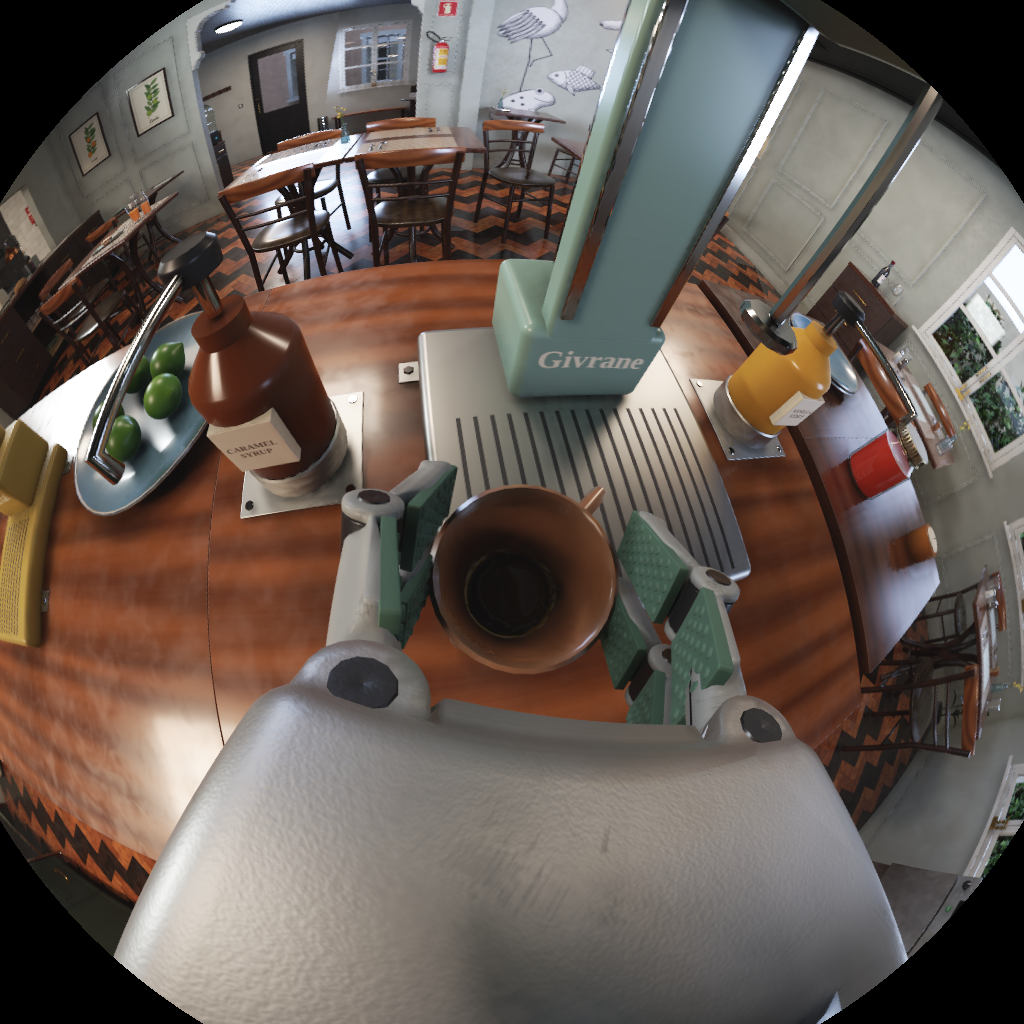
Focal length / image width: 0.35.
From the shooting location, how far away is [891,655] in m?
1.238

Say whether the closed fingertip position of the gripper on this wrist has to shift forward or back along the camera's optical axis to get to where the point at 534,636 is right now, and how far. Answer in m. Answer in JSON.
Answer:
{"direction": "forward", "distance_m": 0.032}

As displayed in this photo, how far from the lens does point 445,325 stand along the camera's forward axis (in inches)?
12.34

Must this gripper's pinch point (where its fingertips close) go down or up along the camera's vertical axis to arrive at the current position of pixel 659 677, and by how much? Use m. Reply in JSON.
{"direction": "down", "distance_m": 0.029}

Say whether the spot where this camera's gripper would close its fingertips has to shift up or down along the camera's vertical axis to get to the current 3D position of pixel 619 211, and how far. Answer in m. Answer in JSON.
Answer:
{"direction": "up", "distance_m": 0.155}

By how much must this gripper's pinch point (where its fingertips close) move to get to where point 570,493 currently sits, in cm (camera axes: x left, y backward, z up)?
(-3.1, -10.4, 3.1)

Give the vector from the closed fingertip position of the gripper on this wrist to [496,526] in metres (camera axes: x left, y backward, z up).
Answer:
(0.014, -0.031, 0.012)

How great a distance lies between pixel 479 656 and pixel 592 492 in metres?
0.085

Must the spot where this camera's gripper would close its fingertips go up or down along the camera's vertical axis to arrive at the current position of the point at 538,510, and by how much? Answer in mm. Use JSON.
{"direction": "up", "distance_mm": 19}

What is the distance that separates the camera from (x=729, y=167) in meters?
0.087

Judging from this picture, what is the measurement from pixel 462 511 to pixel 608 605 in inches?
2.56

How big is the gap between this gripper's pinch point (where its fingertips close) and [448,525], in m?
0.033

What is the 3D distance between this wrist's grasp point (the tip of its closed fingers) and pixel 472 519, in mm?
31

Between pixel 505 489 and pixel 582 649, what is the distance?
6.7 centimetres

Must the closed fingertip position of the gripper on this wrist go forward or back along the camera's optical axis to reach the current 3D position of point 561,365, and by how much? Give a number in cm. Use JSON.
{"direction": "forward", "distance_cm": 9.4}

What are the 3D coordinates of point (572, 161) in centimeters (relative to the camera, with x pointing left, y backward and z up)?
(-59.1, -229.6, 342.4)

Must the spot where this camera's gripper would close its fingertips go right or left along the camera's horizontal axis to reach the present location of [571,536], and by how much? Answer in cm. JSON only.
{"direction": "right", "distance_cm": 1.8}

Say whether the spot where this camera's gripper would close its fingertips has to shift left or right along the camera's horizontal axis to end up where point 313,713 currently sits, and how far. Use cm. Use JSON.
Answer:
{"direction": "left", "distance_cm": 2.6}

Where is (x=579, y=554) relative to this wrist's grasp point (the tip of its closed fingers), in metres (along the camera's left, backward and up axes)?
(-0.022, -0.025, 0.001)

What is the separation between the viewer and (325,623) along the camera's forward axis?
208 millimetres
